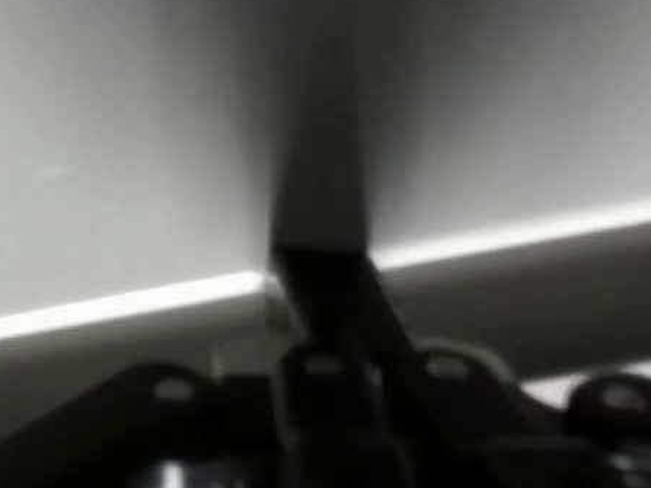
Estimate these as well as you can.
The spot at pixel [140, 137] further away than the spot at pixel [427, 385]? Yes
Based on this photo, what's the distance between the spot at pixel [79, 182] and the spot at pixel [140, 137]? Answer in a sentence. They're about 12 millimetres apart.
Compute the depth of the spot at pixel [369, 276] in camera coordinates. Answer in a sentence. The spot at pixel [369, 276] sits about 160 millimetres away.
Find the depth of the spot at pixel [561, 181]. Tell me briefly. Looks like 174 millimetres.
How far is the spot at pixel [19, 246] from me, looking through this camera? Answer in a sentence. That's 170 millimetres.
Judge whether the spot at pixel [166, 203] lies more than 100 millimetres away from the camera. Yes
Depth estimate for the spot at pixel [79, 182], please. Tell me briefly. Around 168 millimetres.
